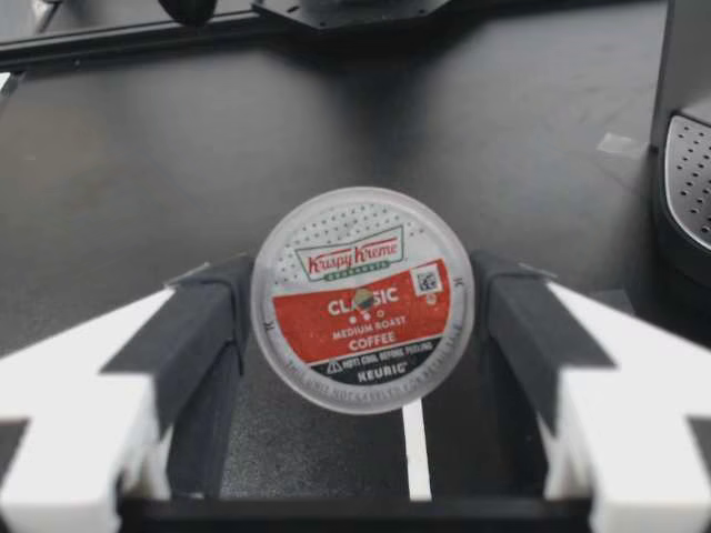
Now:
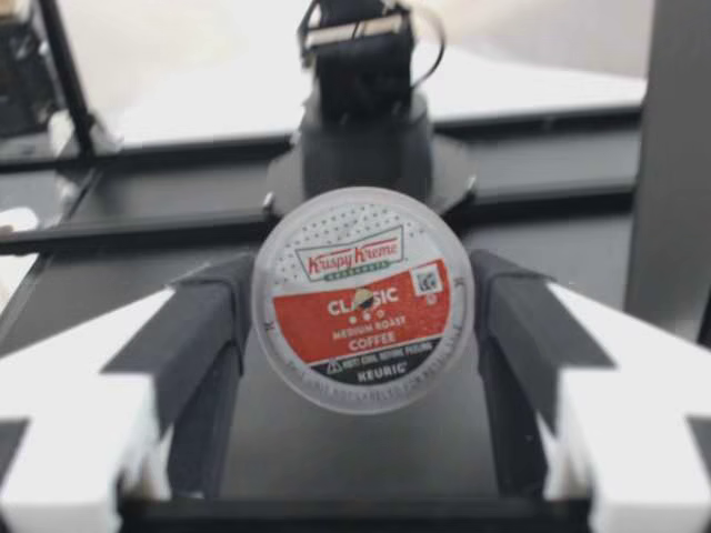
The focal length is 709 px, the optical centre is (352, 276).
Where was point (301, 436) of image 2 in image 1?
hidden
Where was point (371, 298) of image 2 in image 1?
moved
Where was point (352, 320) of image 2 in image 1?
moved
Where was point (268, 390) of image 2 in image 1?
[265, 192]
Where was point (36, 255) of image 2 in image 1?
[7, 75]
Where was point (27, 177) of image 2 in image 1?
out of view
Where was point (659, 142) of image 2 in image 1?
out of view
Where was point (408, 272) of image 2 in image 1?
moved
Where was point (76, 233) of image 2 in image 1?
[49, 43]
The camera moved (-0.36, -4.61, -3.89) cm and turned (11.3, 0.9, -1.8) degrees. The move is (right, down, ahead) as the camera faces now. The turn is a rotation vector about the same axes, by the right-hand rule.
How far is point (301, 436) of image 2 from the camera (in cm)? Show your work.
Same point in image 1: hidden, so can't triangulate
Depth ~ 46.6 cm
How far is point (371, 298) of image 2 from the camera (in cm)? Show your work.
Same point in image 1: it moved, so can't triangulate
Depth ~ 12.0 cm
